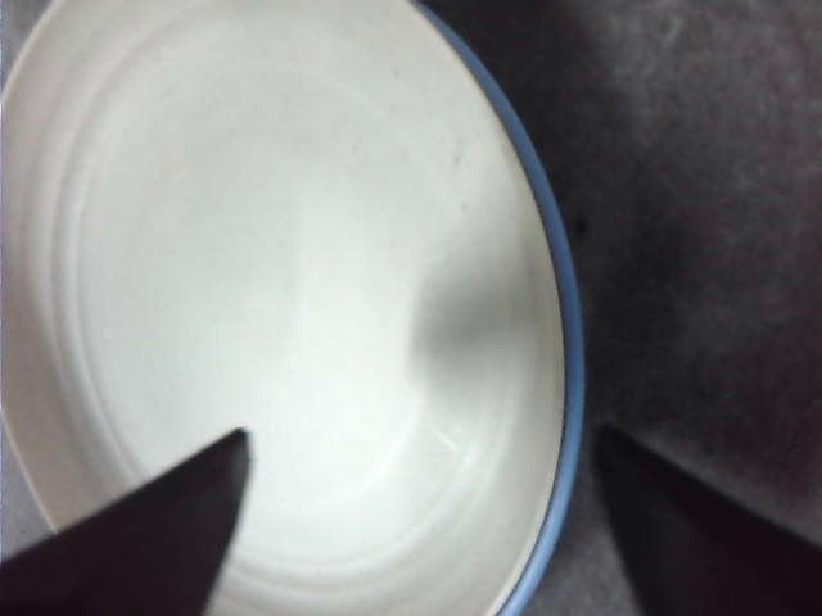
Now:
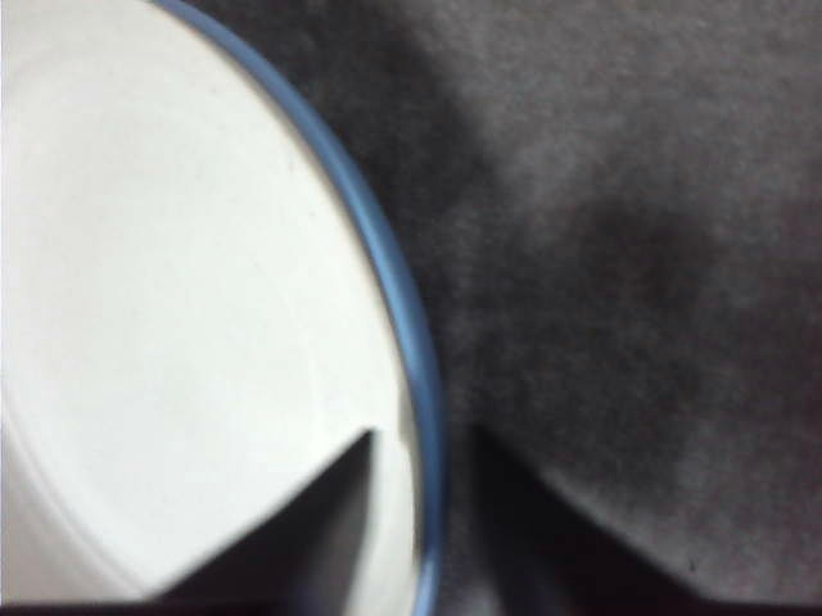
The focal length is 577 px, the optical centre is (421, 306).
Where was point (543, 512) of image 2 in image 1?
on the gripper
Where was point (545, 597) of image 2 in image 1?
on the gripper
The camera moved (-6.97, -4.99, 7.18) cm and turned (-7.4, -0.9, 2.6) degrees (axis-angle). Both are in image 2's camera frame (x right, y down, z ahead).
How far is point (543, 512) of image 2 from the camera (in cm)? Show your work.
Same point in image 1: it moves with the camera, so can't triangulate
Depth: about 8.5 cm
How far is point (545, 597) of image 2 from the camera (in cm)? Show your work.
Same point in image 1: it moves with the camera, so can't triangulate
Depth: about 7.2 cm
